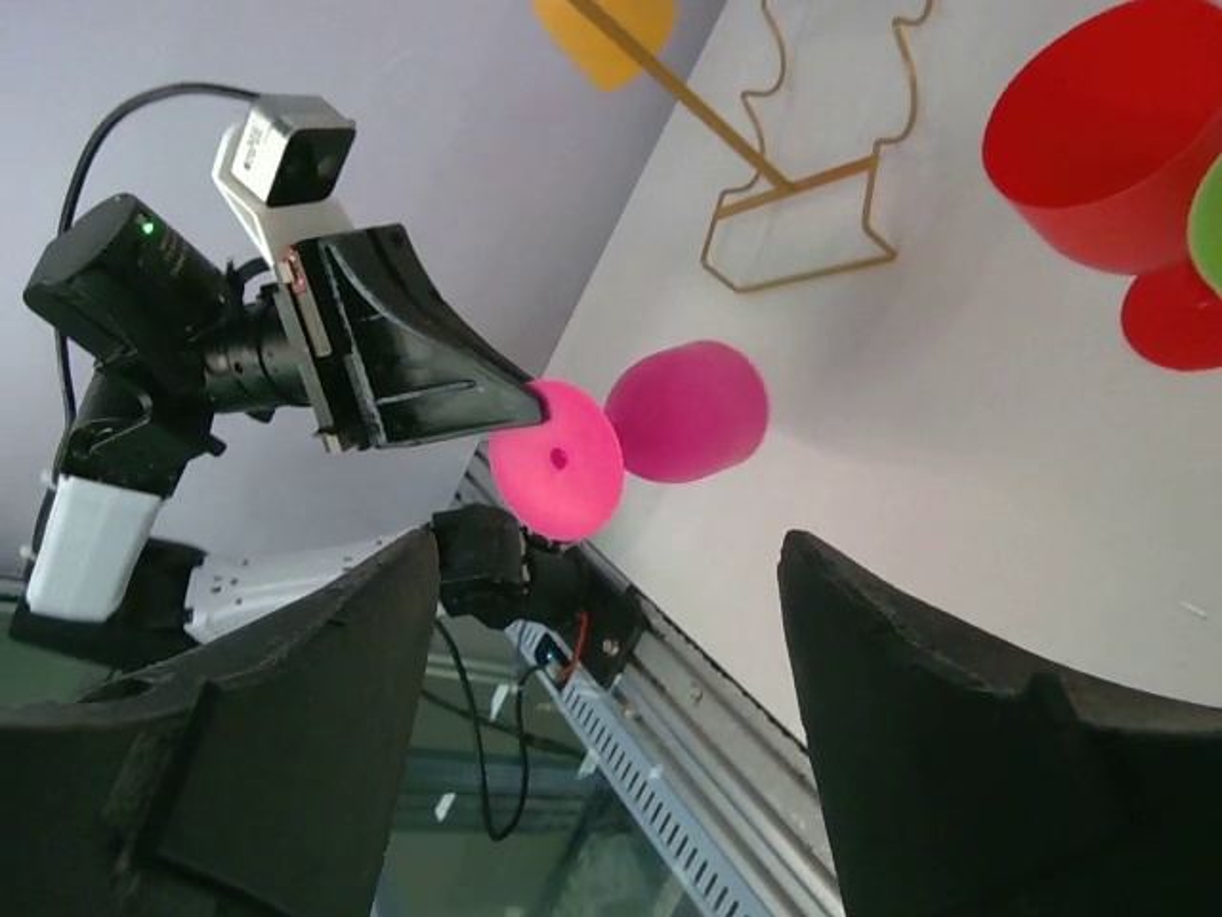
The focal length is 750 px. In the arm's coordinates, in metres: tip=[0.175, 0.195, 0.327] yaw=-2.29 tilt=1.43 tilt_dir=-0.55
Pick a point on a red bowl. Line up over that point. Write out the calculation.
Red bowl: at (1104, 132)
Going straight down, the gripper lands at: (1148, 695)
Offset right in the image ≈ 0.076 m (measured parallel to the ground, though from here the point appears left of the landing spot)
Offset up in the image ≈ 0.208 m
Image right, in the arm's axes = (cos(yaw), sin(yaw)) = (cos(-2.29), sin(-2.29)) = (-0.659, -0.752)
Image up, in the arm's axes = (-sin(yaw), cos(yaw)) = (0.752, -0.659)
Move = offset right × image right + offset up × image up = 0.076 × (-0.659, -0.752) + 0.208 × (0.752, -0.659) = (0.106, -0.194) m
Target = tip + move = (0.175, 0.195) + (0.106, -0.194) = (0.281, 0.001) m
Distance to move = √(0.106² + (-0.194)²) = 0.221 m
Lined up to begin with (within 0.02 m)? 0.221 ≥ 0.02, so no
